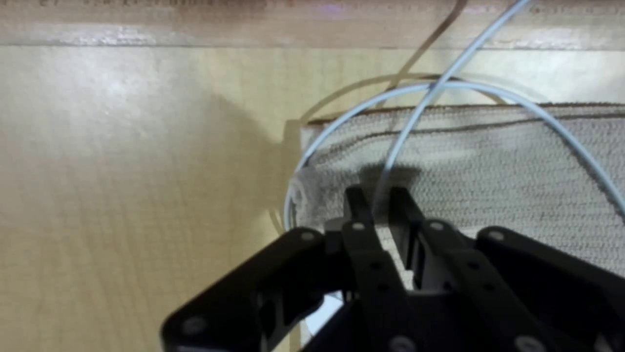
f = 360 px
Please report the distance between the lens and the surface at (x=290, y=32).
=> 0.161 m
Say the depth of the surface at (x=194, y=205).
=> 0.194 m
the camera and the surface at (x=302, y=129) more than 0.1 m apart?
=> yes
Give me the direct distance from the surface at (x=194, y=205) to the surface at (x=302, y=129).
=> 0.073 m
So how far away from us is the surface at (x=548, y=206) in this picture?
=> 0.176 m
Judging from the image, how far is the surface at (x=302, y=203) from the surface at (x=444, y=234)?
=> 0.074 m
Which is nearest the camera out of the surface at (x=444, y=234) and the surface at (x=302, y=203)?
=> the surface at (x=444, y=234)
